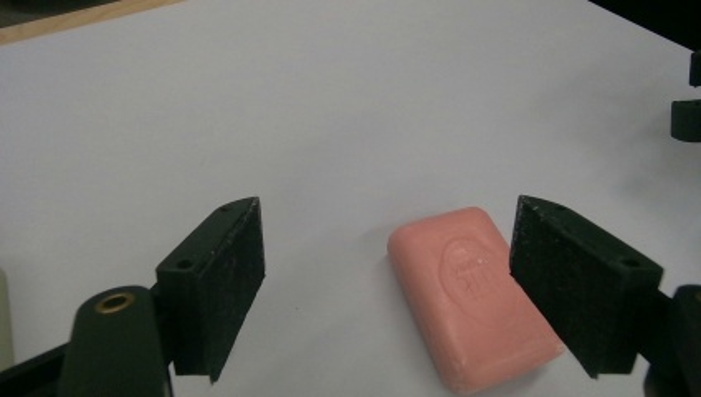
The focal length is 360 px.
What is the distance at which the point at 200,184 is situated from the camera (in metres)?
0.215

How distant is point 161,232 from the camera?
0.196 meters

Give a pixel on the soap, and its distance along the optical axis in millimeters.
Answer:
[472,296], 154 millimeters

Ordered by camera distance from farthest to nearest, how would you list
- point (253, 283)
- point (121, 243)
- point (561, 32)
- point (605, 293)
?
point (561, 32) → point (121, 243) → point (253, 283) → point (605, 293)

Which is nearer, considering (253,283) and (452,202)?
(253,283)

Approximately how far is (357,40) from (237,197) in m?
0.183

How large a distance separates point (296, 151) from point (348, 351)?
0.127 meters

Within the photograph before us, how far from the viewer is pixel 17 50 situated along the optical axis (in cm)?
28.0

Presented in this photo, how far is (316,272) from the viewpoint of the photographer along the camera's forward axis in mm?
187

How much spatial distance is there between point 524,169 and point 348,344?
159 millimetres

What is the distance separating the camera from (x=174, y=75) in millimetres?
272

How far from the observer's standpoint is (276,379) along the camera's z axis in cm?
15.7

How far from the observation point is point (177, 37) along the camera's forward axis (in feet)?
0.986

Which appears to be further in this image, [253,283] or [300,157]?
[300,157]

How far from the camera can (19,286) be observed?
0.575 feet

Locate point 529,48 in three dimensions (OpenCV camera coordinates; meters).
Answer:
(0.158, -0.133, 0.315)

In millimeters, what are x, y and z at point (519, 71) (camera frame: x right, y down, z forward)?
(140, -105, 294)

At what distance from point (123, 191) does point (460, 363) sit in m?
0.203
